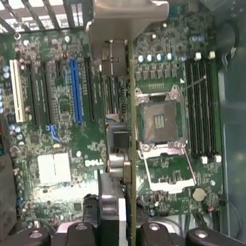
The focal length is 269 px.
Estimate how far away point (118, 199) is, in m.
0.120
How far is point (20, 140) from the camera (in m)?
0.386
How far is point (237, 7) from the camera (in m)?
0.311
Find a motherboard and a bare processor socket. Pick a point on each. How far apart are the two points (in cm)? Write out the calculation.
Motherboard: pixel (52, 169), depth ≈ 38.6 cm
Bare processor socket: pixel (163, 121), depth ≈ 39.0 cm
Offset in the image plane ≈ 17.4 cm
Depth offset = 39.0 - 38.6 = 0.4 cm
Straight-line distance = √(offset in the image plane² + depth offset²) = √(17.4² + 0.4²) = 17.4 cm
